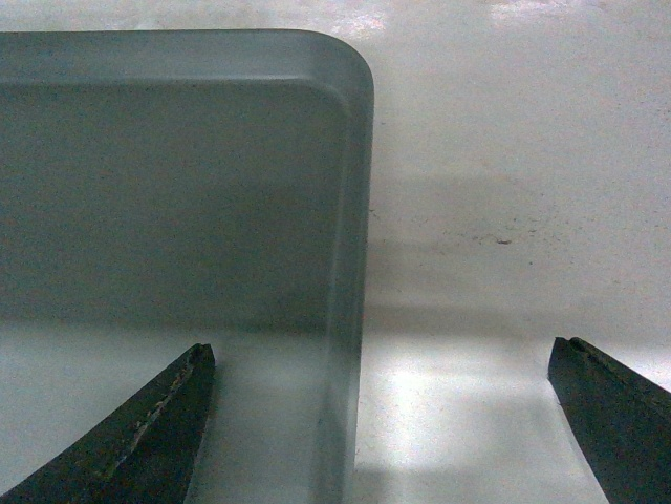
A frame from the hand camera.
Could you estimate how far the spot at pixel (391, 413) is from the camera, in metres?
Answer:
0.099
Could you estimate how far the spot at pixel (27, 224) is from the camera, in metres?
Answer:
0.132
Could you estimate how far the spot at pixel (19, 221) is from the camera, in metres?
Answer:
0.133
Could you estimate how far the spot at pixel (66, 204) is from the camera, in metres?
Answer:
0.136
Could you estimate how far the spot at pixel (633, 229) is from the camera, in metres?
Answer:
0.123
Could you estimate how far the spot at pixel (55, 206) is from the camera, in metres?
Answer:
0.136
